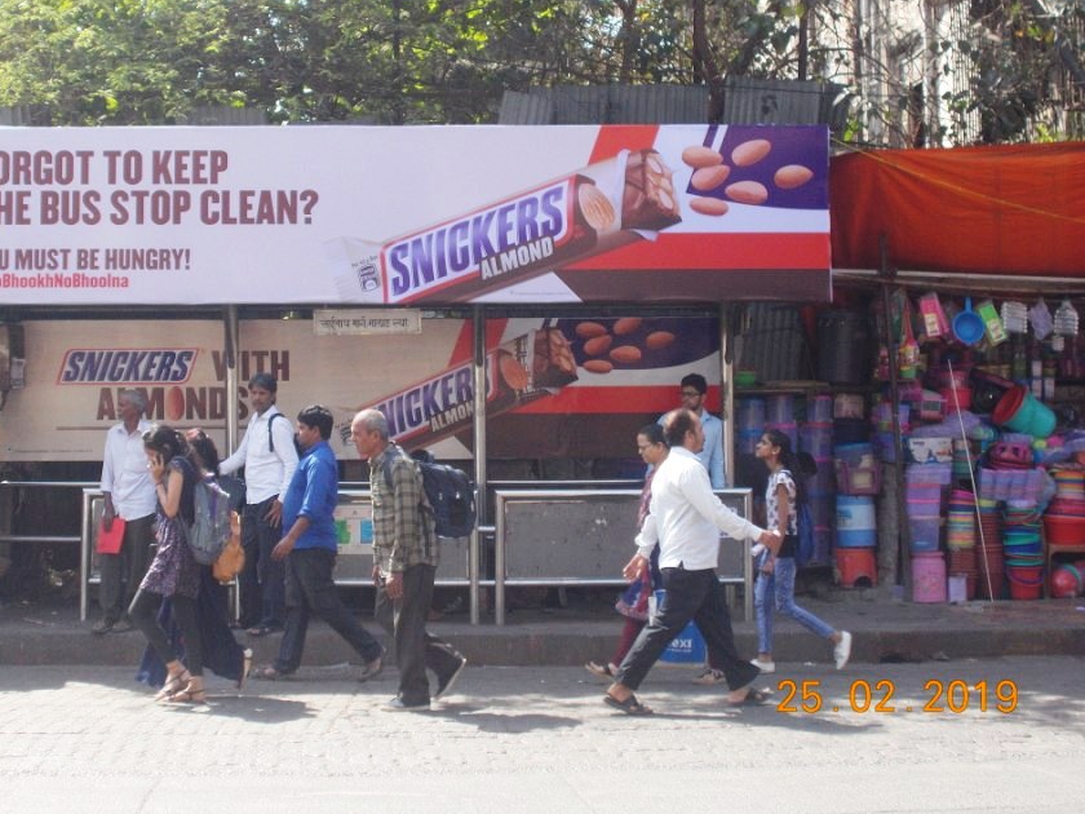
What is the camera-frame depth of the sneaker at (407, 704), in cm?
1062.0
